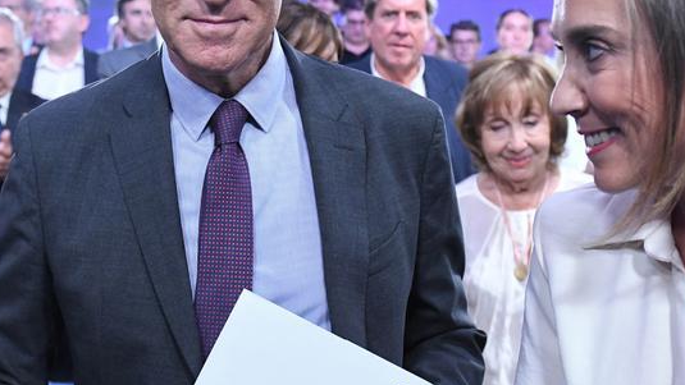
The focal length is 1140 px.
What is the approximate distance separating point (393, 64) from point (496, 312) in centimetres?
155

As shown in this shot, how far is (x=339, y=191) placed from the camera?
4.81 feet

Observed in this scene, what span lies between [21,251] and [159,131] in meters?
0.23

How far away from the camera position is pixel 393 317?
4.82ft

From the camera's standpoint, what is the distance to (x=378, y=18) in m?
4.41

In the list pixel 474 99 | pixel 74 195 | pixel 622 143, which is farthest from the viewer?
pixel 474 99

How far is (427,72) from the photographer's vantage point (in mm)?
4537

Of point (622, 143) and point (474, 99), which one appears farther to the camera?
point (474, 99)

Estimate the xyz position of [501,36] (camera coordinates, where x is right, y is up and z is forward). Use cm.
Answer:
(109, 107, 790)

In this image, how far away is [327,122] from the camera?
59.4 inches

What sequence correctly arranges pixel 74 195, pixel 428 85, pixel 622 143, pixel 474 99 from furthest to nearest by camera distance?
pixel 428 85 > pixel 474 99 > pixel 74 195 > pixel 622 143

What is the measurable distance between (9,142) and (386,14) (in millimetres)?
1488

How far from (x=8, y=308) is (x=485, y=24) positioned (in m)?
12.1

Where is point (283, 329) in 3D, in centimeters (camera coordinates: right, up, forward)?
(-7, -15, 126)

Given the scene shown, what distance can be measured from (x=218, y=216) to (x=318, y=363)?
28 cm

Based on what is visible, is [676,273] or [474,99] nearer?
[676,273]

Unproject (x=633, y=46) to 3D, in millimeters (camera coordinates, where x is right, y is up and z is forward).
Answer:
(294, 148, 1166)

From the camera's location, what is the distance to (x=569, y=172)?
343 cm

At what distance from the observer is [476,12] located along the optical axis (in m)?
13.2

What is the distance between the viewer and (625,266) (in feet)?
4.28

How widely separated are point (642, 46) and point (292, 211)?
513 millimetres

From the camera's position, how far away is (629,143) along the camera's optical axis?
1197 millimetres

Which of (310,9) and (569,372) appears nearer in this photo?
(569,372)
